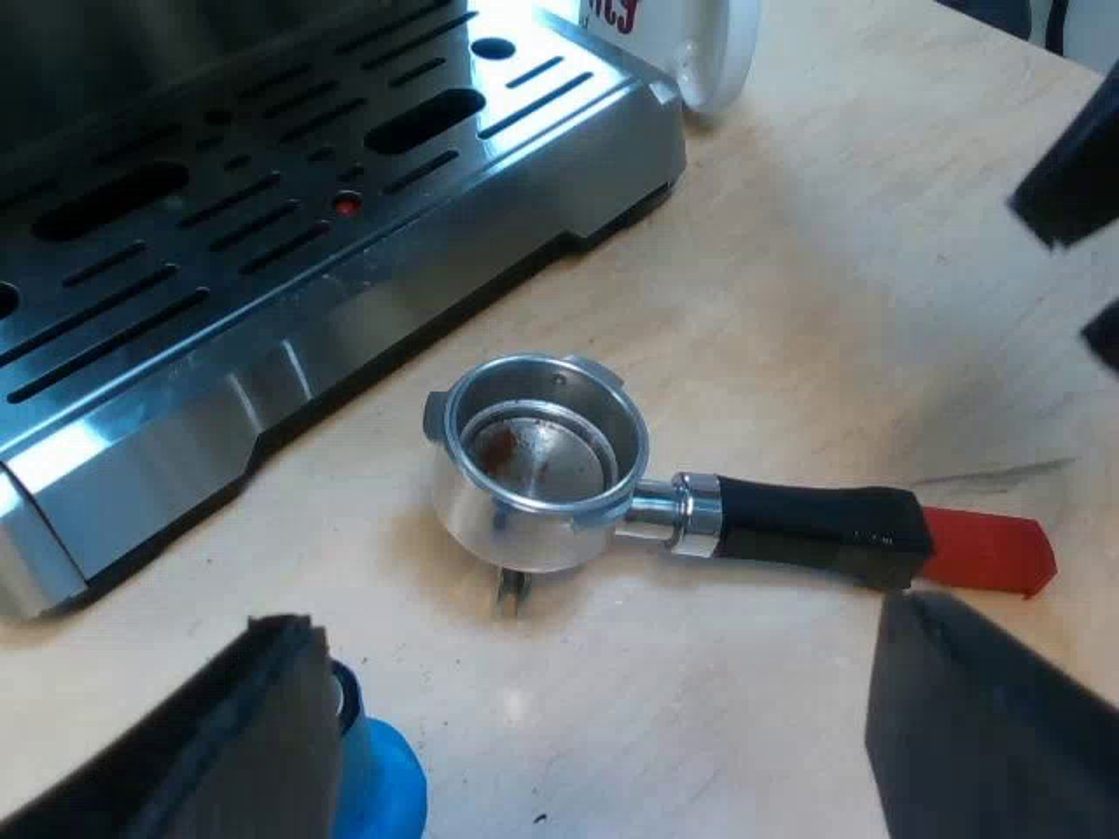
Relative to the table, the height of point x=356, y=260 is 55 millimeters.
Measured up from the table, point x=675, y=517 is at 32 millimeters.
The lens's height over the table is 289 millimeters.
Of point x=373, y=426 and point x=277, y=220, point x=277, y=220 is higher.
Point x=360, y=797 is 33 millimeters above the table.
